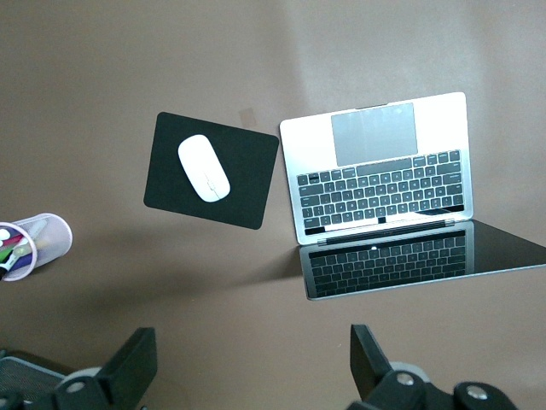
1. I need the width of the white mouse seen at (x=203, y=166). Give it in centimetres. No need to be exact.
6 cm.
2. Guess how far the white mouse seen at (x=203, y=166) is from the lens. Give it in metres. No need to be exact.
0.53 m.
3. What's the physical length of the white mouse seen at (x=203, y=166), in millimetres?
112 mm.
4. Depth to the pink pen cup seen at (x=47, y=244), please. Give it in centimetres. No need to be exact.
53 cm.
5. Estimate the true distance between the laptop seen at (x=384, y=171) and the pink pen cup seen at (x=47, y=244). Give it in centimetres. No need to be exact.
56 cm.
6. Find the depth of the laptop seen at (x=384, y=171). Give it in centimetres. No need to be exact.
55 cm.
